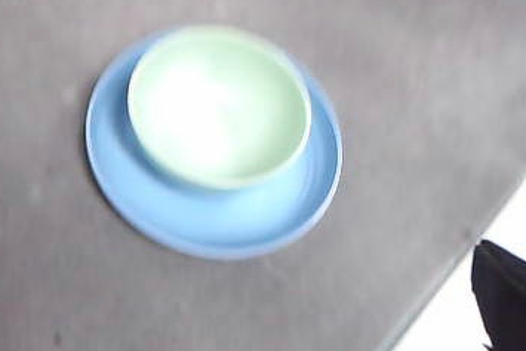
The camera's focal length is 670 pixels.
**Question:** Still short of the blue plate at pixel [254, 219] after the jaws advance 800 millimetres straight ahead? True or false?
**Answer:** false

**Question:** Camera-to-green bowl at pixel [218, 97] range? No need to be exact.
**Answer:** 556 millimetres

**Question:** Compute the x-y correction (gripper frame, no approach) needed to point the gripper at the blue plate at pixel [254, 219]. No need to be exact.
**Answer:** right 19 millimetres and down 188 millimetres

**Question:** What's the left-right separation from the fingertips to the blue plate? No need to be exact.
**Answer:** right 19 millimetres

